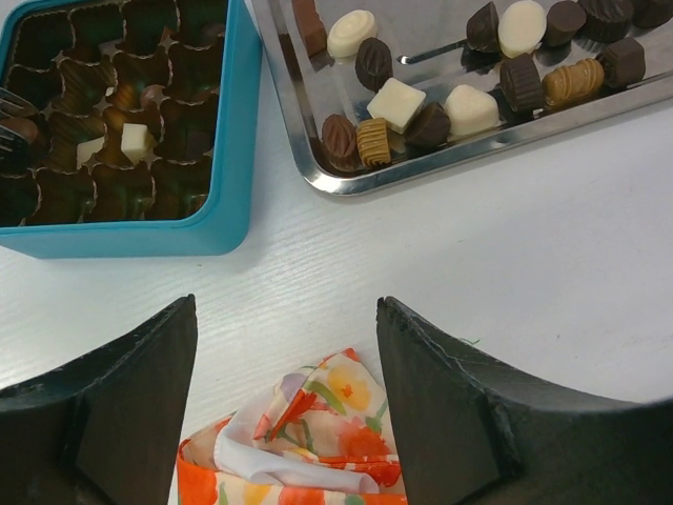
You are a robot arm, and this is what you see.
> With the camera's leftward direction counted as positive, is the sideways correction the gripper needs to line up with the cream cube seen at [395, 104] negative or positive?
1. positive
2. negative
2
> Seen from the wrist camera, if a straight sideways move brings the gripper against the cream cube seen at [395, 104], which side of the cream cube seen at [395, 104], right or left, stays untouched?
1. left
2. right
2
